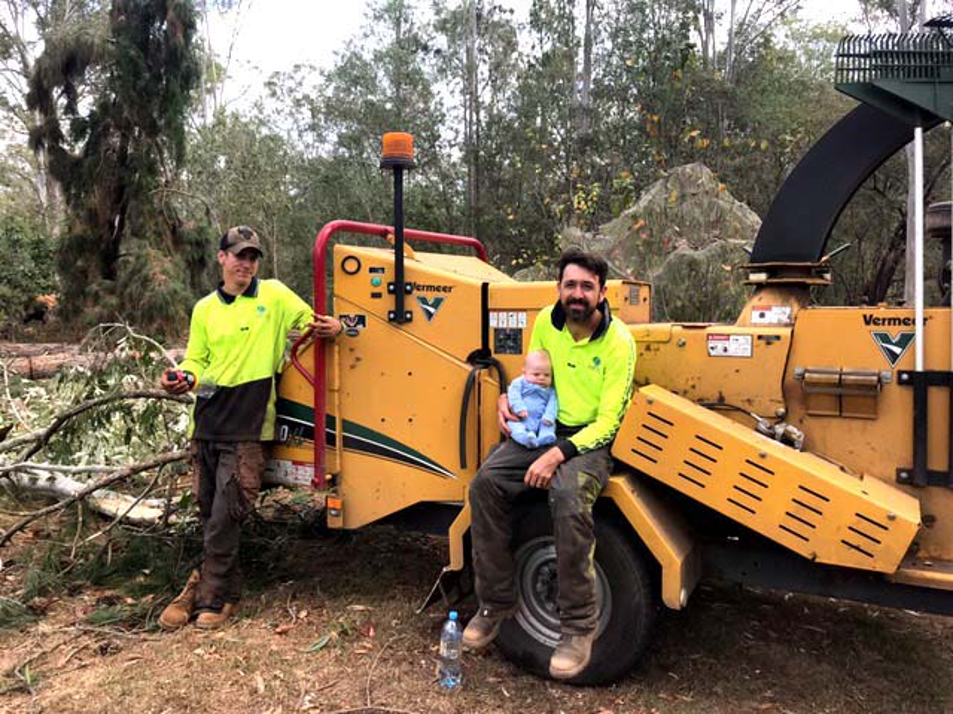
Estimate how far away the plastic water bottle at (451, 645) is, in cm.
385.4
